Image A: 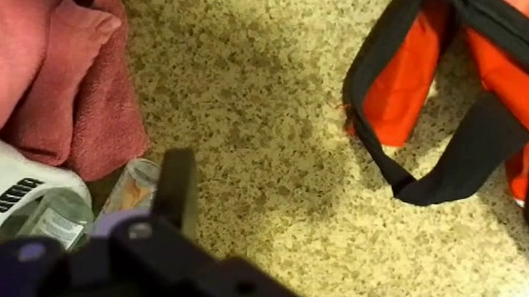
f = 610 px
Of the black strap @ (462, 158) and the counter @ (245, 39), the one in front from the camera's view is the black strap.
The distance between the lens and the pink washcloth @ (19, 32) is 36.7cm.
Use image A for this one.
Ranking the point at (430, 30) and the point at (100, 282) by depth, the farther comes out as the point at (430, 30).
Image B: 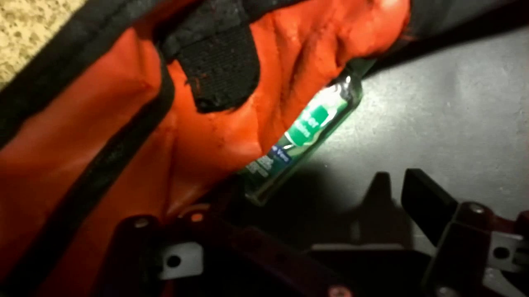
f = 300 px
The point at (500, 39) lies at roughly 18.6cm from the camera.
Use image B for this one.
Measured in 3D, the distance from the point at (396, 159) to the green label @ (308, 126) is 7.5cm.
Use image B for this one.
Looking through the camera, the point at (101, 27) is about 9.4cm away.
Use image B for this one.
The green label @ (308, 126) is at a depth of 14.4cm.
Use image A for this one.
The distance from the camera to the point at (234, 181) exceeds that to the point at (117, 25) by 6.4cm.
